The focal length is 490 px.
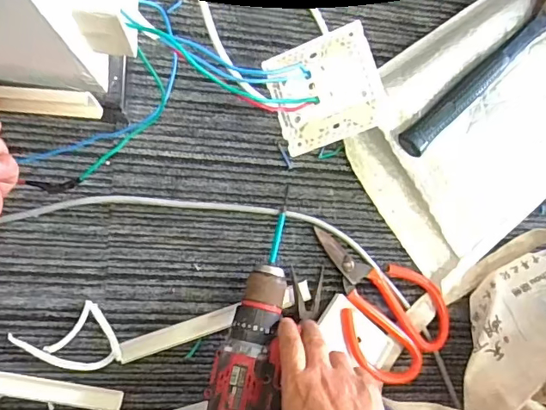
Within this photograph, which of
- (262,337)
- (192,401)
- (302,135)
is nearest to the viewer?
(302,135)

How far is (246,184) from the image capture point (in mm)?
512

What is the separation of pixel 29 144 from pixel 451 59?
431 mm

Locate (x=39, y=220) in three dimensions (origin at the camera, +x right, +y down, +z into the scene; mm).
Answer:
(-230, 15, 481)

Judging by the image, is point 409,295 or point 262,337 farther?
point 409,295

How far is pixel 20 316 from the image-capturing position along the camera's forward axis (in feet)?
1.572

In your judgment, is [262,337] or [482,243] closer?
[262,337]

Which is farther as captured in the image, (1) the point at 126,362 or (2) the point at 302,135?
(1) the point at 126,362

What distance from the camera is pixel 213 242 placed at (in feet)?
1.667

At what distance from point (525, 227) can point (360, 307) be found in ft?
0.727

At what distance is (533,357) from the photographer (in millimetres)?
492

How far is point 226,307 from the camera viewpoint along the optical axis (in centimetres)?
51.0

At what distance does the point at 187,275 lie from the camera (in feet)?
1.658

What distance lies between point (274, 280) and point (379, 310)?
137 mm

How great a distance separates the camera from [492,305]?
0.530m

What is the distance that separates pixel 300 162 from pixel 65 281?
26.8 cm

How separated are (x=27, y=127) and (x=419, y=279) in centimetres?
43.9

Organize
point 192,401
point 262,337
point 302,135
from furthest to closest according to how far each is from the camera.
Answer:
point 192,401 → point 262,337 → point 302,135

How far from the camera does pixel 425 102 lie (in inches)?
19.44

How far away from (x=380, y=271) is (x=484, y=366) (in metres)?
0.143

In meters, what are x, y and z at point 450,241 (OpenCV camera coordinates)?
(0.195, 0.040, 0.535)

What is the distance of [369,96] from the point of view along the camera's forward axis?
37.8cm

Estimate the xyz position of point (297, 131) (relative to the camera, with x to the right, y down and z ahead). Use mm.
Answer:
(20, -60, 396)
